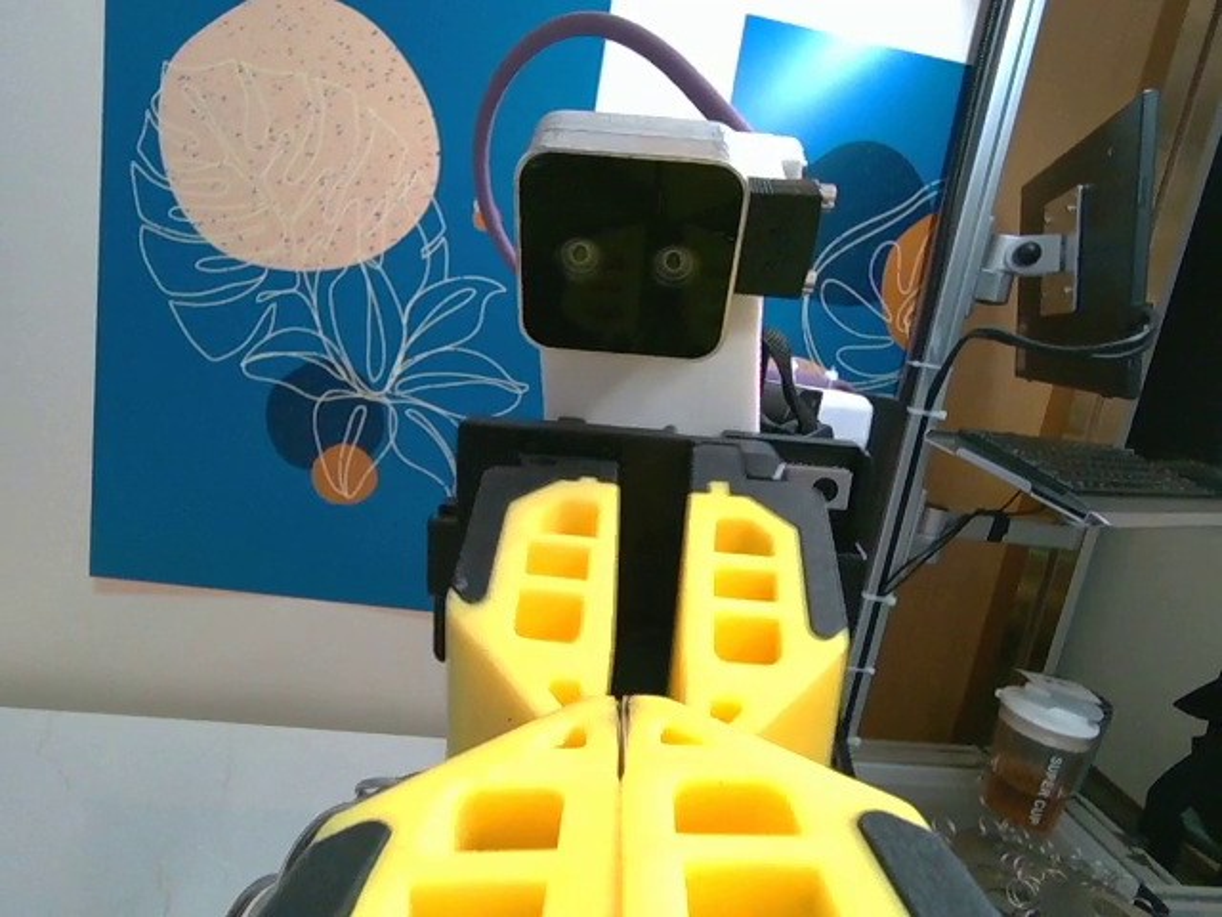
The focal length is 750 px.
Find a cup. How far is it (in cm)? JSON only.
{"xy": [1041, 736], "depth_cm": 75.8}
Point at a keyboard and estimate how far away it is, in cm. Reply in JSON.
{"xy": [1089, 469], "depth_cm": 73.1}
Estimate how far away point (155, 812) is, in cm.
61.1
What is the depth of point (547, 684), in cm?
10.5
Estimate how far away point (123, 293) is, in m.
0.673
